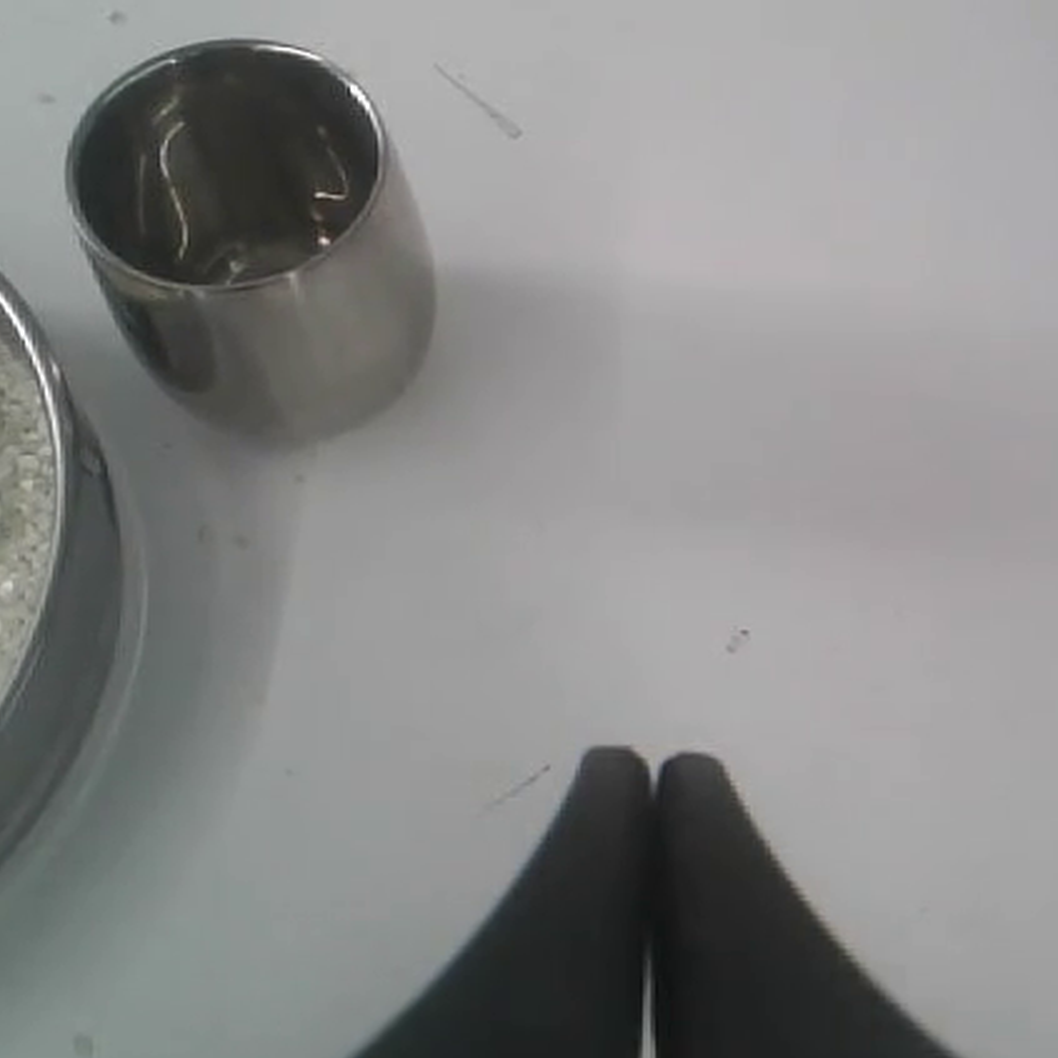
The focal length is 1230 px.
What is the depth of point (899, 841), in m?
0.30
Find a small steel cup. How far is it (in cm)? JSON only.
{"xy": [251, 231], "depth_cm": 34.7}
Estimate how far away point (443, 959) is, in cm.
28.8
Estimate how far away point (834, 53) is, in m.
0.42
